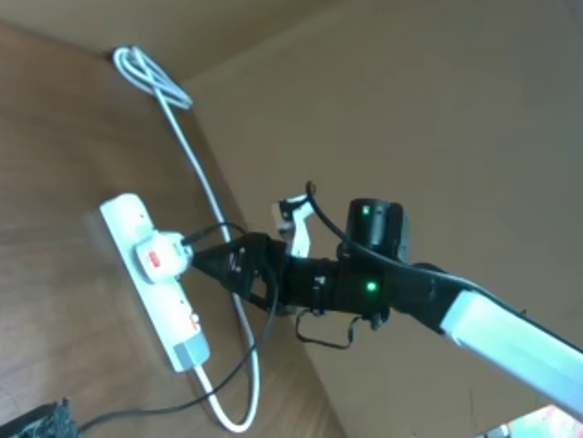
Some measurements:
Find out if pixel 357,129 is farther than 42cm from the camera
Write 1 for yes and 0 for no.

1

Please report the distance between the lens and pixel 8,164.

56.8cm

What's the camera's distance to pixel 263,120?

105.1cm

